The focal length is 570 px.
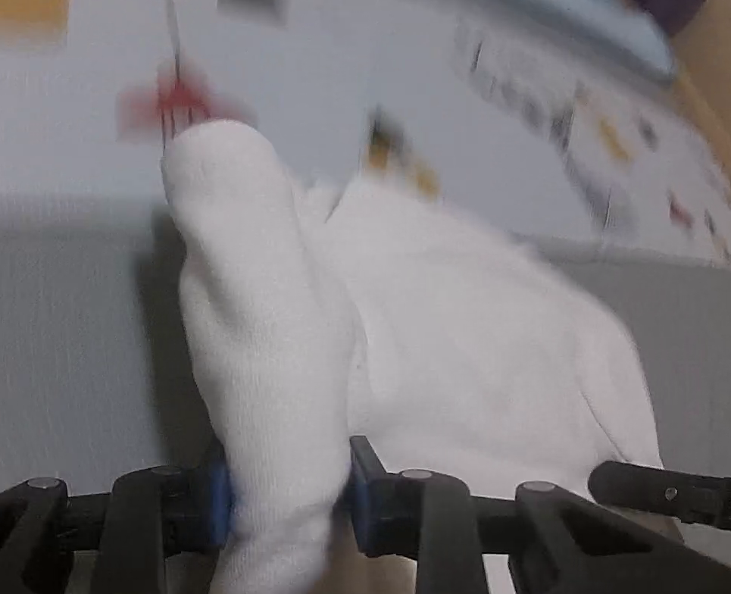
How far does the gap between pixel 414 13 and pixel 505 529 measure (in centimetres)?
51.1

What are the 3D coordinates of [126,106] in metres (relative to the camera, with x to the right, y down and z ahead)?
(-0.120, -0.099, 0.259)

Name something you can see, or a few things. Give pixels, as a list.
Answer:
- white garment (460, 318)

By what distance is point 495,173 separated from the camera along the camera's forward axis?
40.9cm

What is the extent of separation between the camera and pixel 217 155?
0.15m

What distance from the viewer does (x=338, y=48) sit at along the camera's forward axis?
0.39 m

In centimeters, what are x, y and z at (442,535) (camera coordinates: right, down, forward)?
(1.3, 3.7, 8.3)

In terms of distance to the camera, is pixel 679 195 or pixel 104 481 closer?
pixel 104 481

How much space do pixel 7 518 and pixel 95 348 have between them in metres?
0.13

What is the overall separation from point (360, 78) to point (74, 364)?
0.29 meters

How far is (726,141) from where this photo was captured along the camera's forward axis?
95.4 centimetres

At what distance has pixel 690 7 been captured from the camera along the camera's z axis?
125.3 cm

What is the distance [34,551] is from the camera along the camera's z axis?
0.07 metres

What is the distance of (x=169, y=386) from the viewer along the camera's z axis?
0.20 metres

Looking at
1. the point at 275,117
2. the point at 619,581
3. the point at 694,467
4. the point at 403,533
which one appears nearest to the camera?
the point at 619,581

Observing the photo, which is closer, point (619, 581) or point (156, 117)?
point (619, 581)

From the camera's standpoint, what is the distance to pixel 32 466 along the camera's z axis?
0.16 m

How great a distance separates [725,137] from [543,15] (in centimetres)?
52.5
